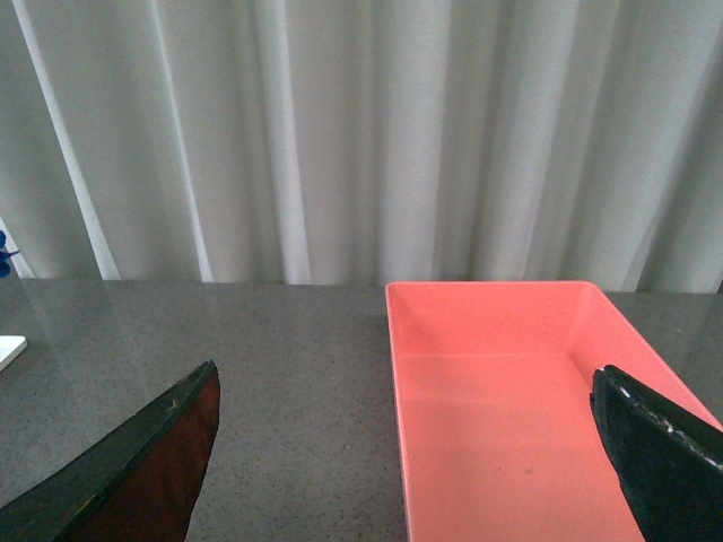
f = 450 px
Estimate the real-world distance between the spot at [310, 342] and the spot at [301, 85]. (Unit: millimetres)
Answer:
327 mm
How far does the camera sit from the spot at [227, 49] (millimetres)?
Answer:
567 mm
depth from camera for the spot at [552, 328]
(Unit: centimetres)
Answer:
53.8 cm
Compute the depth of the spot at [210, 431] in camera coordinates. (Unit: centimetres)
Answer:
9.6 cm
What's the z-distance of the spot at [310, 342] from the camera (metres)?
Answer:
0.583 m
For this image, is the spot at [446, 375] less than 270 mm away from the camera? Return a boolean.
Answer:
false
